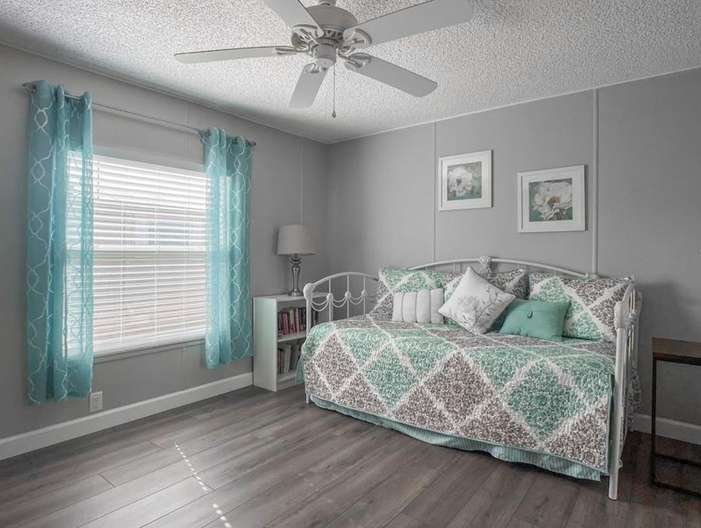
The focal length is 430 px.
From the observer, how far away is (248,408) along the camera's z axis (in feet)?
10.6

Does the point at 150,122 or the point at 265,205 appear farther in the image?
the point at 265,205

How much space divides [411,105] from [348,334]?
1.87 metres

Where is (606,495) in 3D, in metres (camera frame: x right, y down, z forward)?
(1.22, 1.10, 2.10)

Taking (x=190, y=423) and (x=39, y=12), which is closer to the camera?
(x=39, y=12)

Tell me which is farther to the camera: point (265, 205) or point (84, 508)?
point (265, 205)

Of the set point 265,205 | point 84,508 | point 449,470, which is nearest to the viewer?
point 84,508

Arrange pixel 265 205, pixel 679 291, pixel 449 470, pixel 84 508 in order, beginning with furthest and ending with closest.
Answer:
pixel 265 205
pixel 679 291
pixel 449 470
pixel 84 508

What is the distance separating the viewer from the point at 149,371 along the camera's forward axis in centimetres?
309

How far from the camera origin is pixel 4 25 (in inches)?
85.9

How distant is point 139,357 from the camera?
3035 mm

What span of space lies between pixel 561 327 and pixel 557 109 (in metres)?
1.61

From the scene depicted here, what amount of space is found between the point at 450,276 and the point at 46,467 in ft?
9.54

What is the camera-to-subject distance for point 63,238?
254cm

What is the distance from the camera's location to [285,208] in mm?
4100

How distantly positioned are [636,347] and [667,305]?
1.10 feet

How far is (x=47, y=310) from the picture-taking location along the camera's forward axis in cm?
248

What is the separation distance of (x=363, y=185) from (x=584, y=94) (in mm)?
2031

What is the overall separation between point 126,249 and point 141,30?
1.41 metres

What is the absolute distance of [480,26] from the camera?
2190 mm

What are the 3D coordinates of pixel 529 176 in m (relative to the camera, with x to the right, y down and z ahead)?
(1.38, -0.68, 3.31)

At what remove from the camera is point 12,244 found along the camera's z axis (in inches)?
95.0

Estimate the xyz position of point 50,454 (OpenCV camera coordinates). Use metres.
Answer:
(-1.71, 1.09, 2.47)
